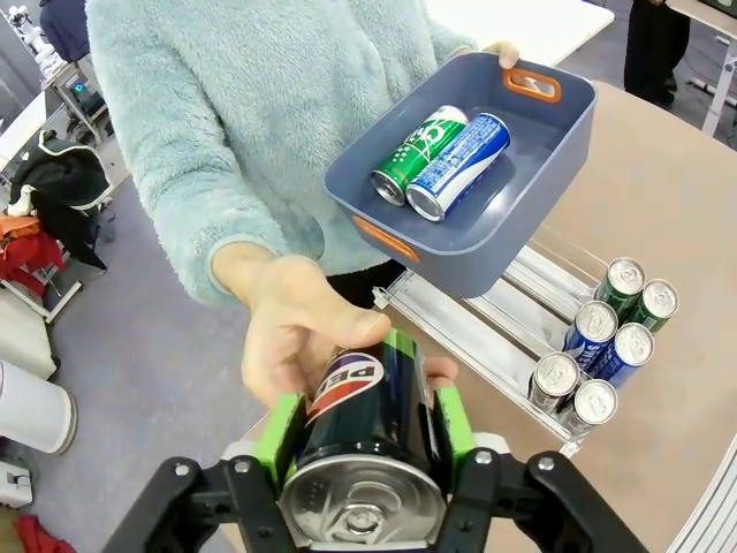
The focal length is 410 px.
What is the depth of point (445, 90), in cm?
47.5
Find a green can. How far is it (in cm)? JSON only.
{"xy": [443, 126], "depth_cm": 44.3}
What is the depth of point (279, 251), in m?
0.337
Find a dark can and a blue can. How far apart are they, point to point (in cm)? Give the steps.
Dark can: pixel (362, 486), depth ≈ 10.0 cm
Blue can: pixel (451, 173), depth ≈ 40.7 cm
Gap in the image plane ≈ 18.4 cm
Depth gap = 40.7 - 10.0 = 30.7 cm
Straight-line distance = sqrt(gap in the image plane^2 + depth gap^2) = sqrt(18.4^2 + 30.7^2) = 35.8 cm
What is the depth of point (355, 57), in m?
0.440
